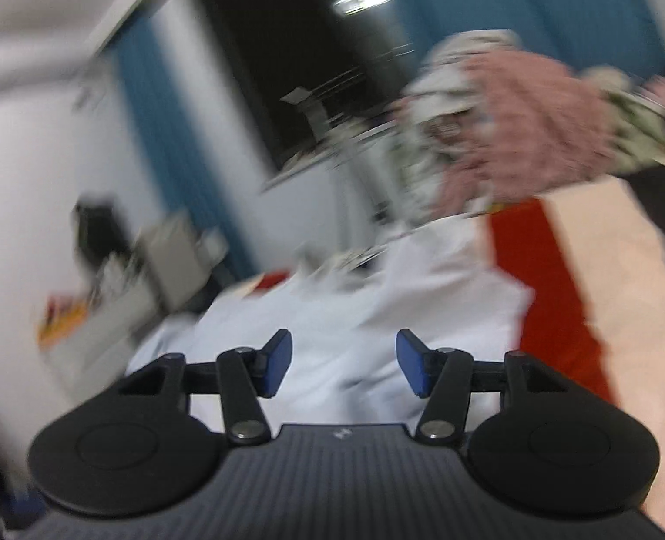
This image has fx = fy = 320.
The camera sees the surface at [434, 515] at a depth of four centimetres.
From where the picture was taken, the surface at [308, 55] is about one hundred thirty-seven centimetres away.
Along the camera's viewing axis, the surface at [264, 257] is one hundred eighty-six centimetres out.
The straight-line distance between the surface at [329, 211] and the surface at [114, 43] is one hundred eighty-four centimetres.
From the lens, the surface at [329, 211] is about one hundred fifty-five centimetres away.
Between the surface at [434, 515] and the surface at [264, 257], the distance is one hundred eighty-seven centimetres.
